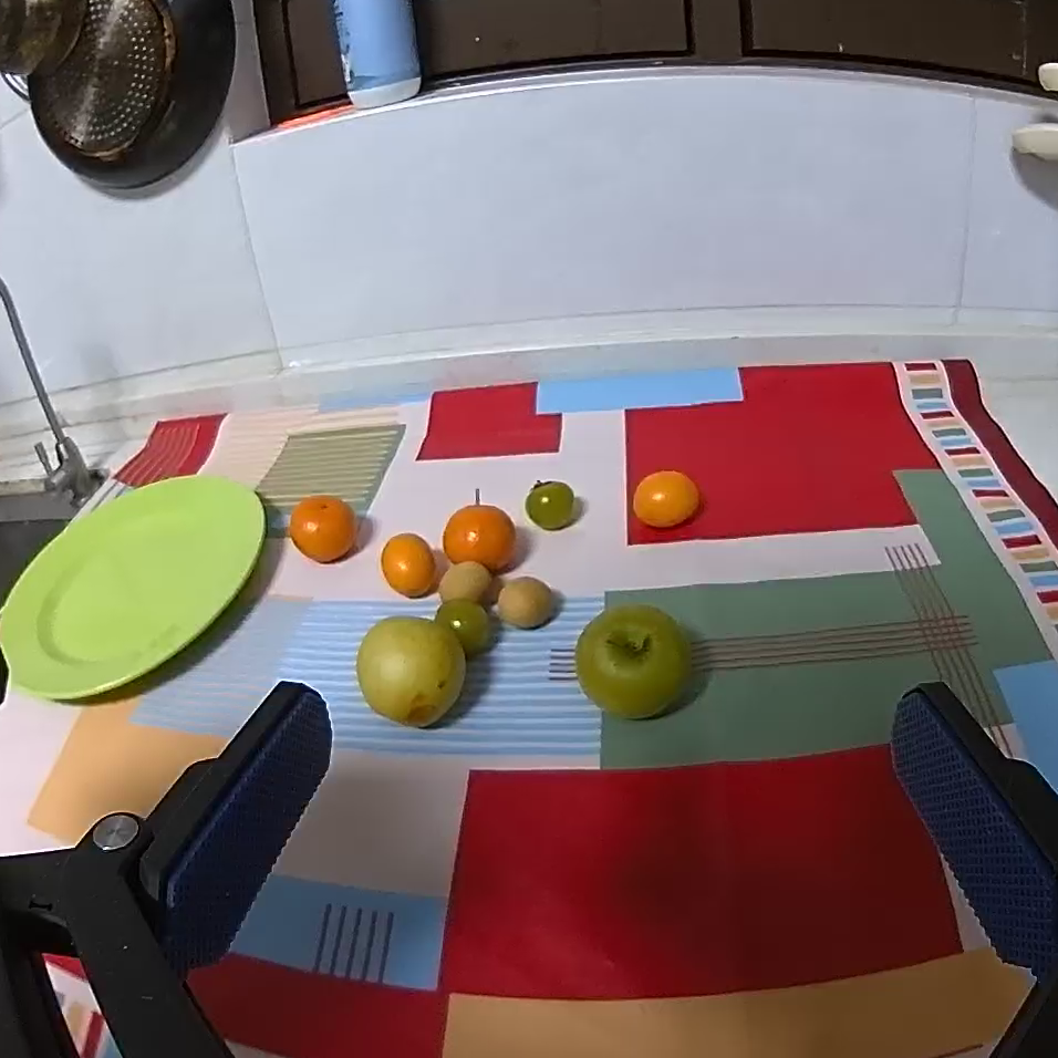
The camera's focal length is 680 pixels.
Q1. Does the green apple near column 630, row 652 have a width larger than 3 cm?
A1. yes

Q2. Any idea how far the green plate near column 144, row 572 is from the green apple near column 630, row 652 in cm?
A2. 34.1 cm

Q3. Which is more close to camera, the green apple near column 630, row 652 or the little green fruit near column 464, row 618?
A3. the green apple

